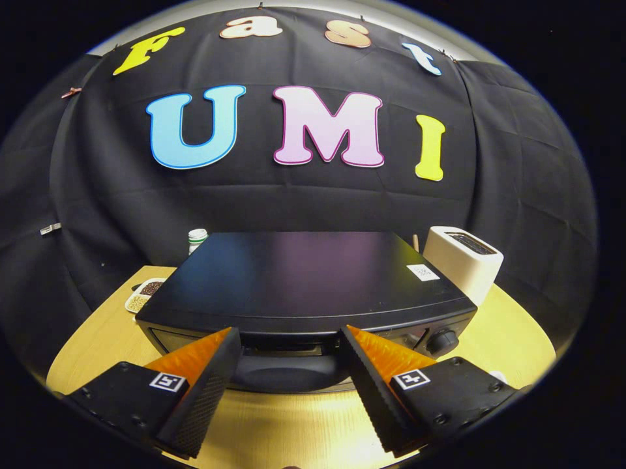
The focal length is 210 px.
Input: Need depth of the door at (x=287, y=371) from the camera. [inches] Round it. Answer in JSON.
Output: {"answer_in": 5}
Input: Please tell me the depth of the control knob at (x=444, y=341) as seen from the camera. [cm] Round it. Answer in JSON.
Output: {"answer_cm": 16}
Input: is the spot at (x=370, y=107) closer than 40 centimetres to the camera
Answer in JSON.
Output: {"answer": false}
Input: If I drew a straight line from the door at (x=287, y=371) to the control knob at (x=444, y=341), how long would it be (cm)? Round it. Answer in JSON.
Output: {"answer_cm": 16}
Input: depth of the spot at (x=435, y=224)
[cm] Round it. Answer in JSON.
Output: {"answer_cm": 80}
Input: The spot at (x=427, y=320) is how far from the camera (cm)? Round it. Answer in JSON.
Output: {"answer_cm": 15}
